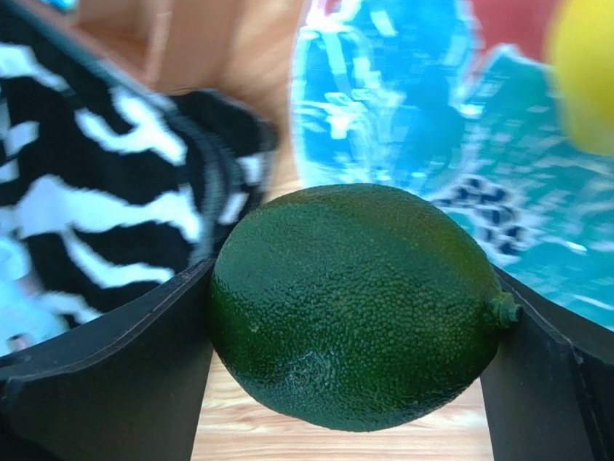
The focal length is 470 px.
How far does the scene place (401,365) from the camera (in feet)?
0.315

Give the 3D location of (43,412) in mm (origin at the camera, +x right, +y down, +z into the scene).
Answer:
(-34, 24, 64)

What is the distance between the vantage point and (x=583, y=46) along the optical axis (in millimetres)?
117

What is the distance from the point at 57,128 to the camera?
1.218 feet

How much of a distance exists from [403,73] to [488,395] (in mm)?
140

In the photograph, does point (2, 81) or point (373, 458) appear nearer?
point (373, 458)

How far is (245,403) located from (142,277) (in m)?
0.116

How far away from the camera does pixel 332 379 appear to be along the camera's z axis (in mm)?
99

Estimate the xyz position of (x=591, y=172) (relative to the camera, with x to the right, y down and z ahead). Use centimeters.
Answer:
(10.6, -2.2, 16.5)

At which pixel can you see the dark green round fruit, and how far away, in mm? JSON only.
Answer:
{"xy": [353, 304], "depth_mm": 98}

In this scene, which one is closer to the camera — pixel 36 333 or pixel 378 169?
pixel 378 169

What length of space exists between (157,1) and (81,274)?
211 mm

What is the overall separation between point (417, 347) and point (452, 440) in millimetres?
173

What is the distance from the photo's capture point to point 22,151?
40.1cm

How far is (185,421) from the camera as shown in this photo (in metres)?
0.117

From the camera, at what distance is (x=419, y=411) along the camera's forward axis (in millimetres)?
101

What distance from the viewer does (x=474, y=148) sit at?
191 mm

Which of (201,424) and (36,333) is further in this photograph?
(36,333)
